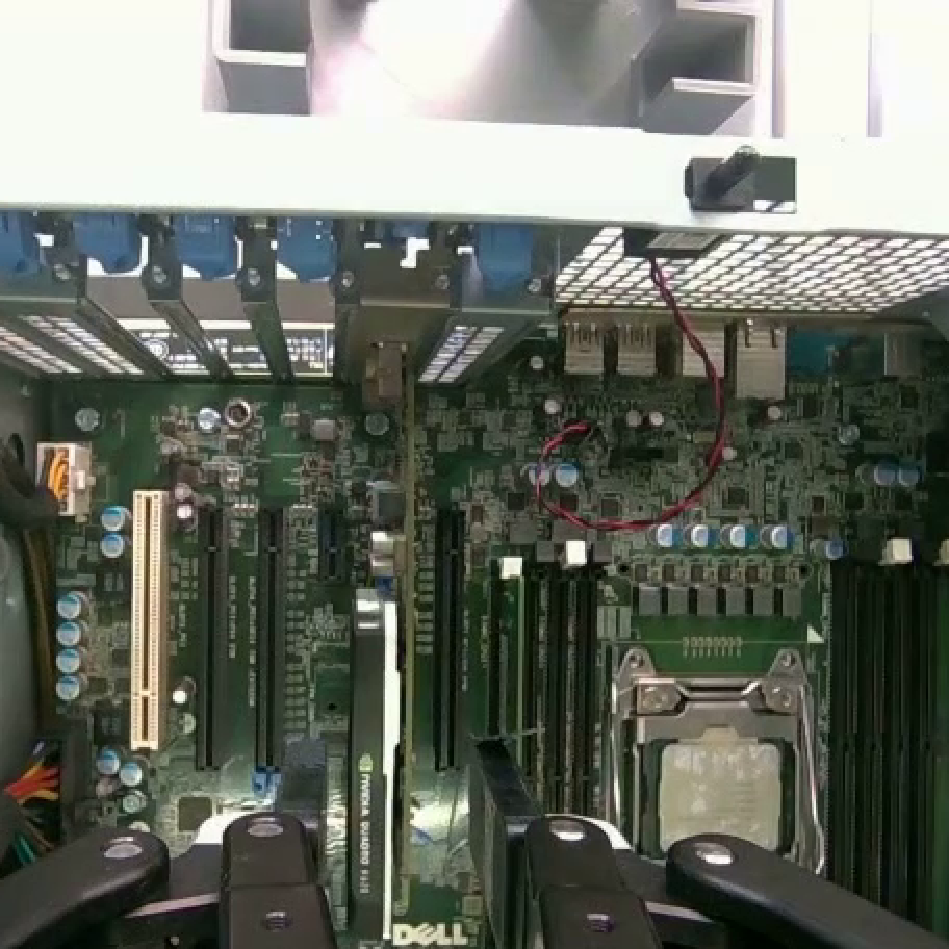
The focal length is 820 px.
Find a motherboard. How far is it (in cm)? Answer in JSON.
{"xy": [313, 581], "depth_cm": 28.5}
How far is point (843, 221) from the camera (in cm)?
14.1
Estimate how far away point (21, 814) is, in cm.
23.6
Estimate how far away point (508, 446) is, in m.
0.289
